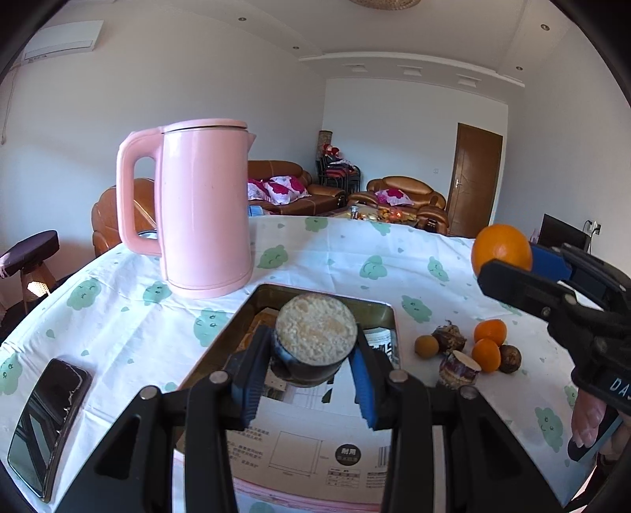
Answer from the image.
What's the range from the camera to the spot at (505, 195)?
about 2850 mm
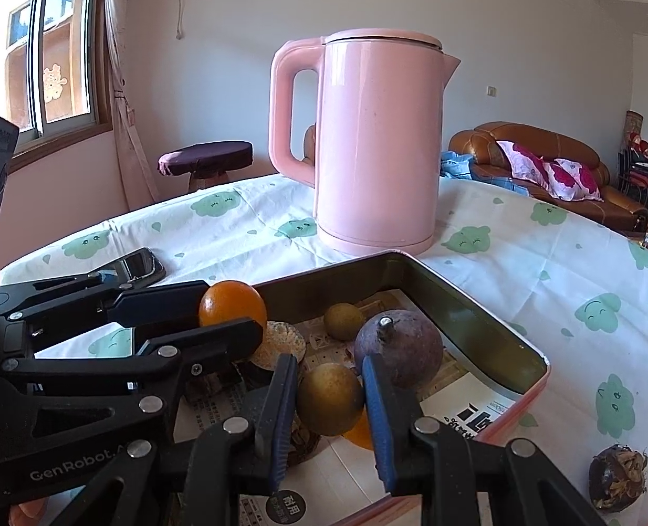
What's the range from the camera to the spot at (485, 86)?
about 2245 mm
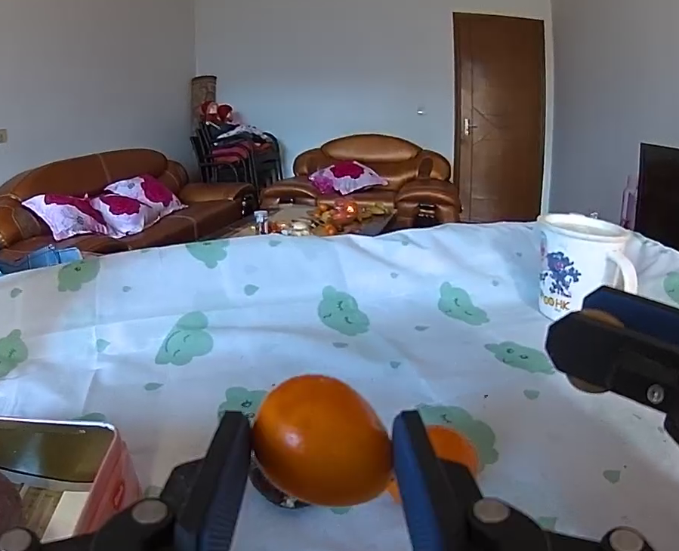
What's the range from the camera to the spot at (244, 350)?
about 365 mm
